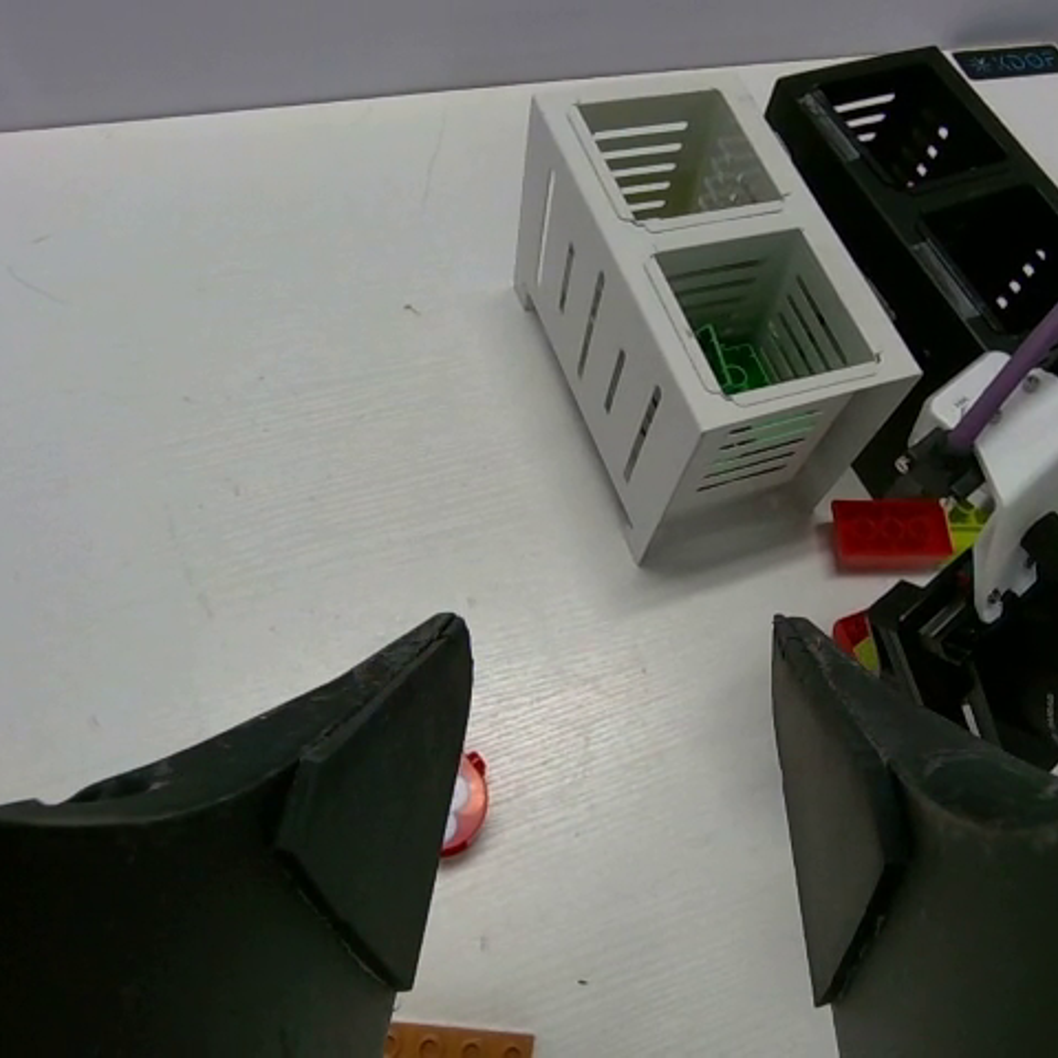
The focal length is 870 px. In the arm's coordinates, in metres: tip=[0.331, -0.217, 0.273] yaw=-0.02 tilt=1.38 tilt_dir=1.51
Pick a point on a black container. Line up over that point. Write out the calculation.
Black container: at (953, 221)
Where the gripper would land: (510, 854)
Gap right in the image ≈ 0.184 m
Gap up in the image ≈ 0.286 m
Image right, in the arm's axes = (cos(yaw), sin(yaw)) = (cos(-0.02), sin(-0.02)) = (1.000, -0.020)
Image up, in the arm's axes = (-sin(yaw), cos(yaw)) = (0.020, 1.000)
Move = gap right · image right + gap up · image up = 0.184 · (1.000, -0.020) + 0.286 · (0.020, 1.000) = (0.190, 0.282) m
Goal = tip + move = (0.331, -0.217) + (0.190, 0.282) = (0.521, 0.065) m
Distance to move = √(0.190² + 0.282²) = 0.340 m
Lined up to begin with (within 0.02 m)? 0.340 ≥ 0.02, so no
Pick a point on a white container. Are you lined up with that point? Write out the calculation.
White container: at (673, 232)
Where the gripper would land: (510, 854)
Gap right in the image ≈ 0.039 m
Gap up in the image ≈ 0.234 m
Image right, in the arm's axes = (cos(yaw), sin(yaw)) = (cos(-0.02), sin(-0.02)) = (1.000, -0.020)
Image up, in the arm's axes = (-sin(yaw), cos(yaw)) = (0.020, 1.000)
Move = gap right · image right + gap up · image up = 0.039 · (1.000, -0.020) + 0.234 · (0.020, 1.000) = (0.044, 0.233) m
Goal = tip + move = (0.331, -0.217) + (0.044, 0.233) = (0.375, 0.016) m
Distance to move = √(0.044² + 0.233²) = 0.237 m
Lined up (within 0.02 m)? 0.237 ≥ 0.02, so no
